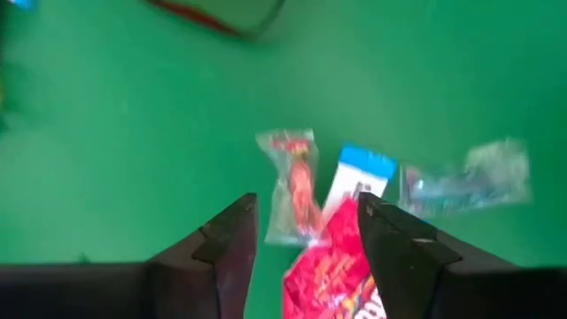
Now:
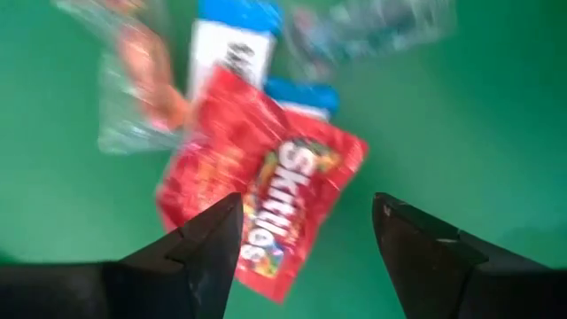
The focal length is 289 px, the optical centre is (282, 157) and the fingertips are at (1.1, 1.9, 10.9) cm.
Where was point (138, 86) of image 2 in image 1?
[294, 200]
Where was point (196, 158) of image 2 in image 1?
[318, 254]
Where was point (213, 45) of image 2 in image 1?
[346, 182]
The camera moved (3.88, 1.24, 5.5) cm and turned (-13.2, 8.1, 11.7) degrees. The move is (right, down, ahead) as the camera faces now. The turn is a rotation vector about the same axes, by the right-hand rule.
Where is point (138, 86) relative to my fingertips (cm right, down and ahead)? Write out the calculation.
Match in image 1: (294, 200)
Lens distortion: small
Without the rotation = (294, 200) rotated by (13.2, -8.1, -11.7) degrees = (255, 134)
Parallax in x = 255 - 138 = 117 px
Pixels from centre = 255 - 282 = -27 px
Depth = (focal length × move right - pixels from centre × move ahead) / parallax = (289 × 3.88 - (-27) × 5.5) / 117 = (1121.32 - (-148.5)) / 117 = 1269.82 / 117 = 10.9 cm
Right of the camera = (x - centre x) × depth / focal length = (138 - 282) × 10.9 / 289 = -5.4 cm
Down from the camera = (y - centre y) × depth / focal length = (86 - 157) × 10.9 / 289 = -2.7 cm
From the fingertips = (right, down, depth) - fingertips = (-5.4, -2.7, 10.9) - (1.1, 1.9, 10.9) = (-6.5, -4.6, 0.0) cm
Would closing now pinch that exact spot? no
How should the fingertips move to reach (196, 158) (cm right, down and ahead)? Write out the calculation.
Match in image 1: (318, 254)
Lens distortion: small
Without the rotation = (318, 254) rotated by (13.2, -8.1, -11.7) degrees = (288, 179)
Parallax in x = 288 - 196 = 92 px
Pixels from centre = 288 - 282 = 6 px
Depth = (focal length × move right - pixels from centre × move ahead) / parallax = (289 × 3.88 - 6 × 5.5) / 92 = (1121.32 - 33) / 92 = 1088.32 / 92 = 11.8 cm
Right of the camera = (x - centre x) × depth / focal length = (196 - 282) × 11.8 / 289 = -3.5 cm
Down from the camera = (y - centre y) × depth / focal length = (158 - 157) × 11.8 / 289 = 0.0 cm
From the fingertips = (right, down, depth) - fingertips = (-3.5, 0.0, 11.8) - (1.1, 1.9, 10.9) = (-4.6, -1.9, 0.9) cm
Would closing now pinch that exact spot? maybe
